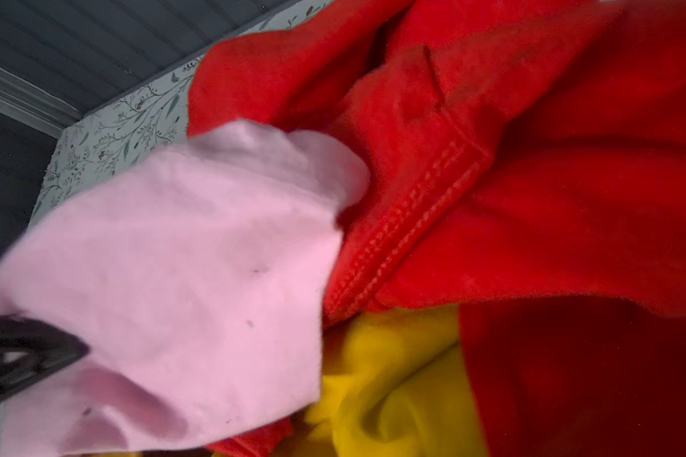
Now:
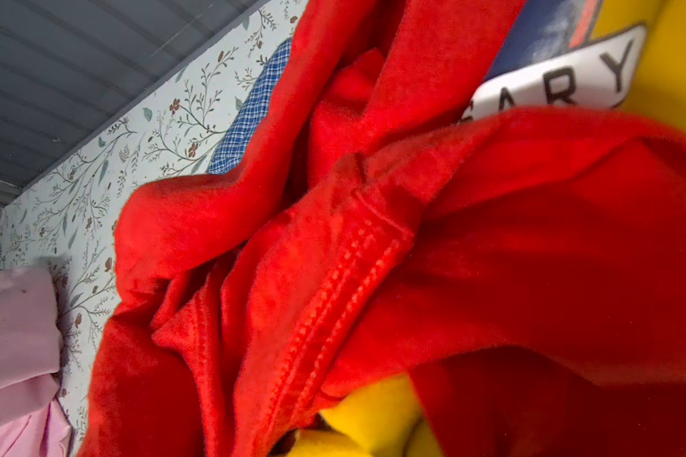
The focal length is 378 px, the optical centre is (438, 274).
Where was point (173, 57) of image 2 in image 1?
[257, 8]
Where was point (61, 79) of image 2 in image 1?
[148, 11]
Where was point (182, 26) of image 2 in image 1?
out of view
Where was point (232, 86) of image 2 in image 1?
hidden
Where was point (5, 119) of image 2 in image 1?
[86, 43]
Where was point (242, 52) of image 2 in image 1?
hidden
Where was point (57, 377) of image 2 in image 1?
hidden
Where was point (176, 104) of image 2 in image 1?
hidden
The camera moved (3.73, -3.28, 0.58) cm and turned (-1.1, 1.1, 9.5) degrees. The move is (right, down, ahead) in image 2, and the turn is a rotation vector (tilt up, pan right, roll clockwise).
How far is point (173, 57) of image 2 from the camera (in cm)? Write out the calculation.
Same point in image 1: (257, 8)
Lens distortion: small, but non-square pixels can throw off triangulation
Estimated depth ≈ 45.8 cm
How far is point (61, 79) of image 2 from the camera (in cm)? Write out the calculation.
Same point in image 1: (148, 11)
Lens distortion: small, but non-square pixels can throw off triangulation
Estimated depth ≈ 46.7 cm
